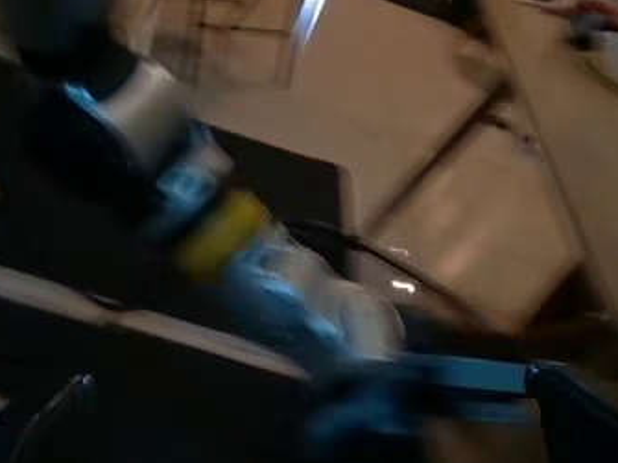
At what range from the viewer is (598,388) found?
0.331 feet

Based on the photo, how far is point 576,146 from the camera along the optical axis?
3.160ft

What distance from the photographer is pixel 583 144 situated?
0.970 metres

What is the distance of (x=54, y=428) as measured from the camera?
9.0 cm

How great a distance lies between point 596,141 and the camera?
3.219 ft
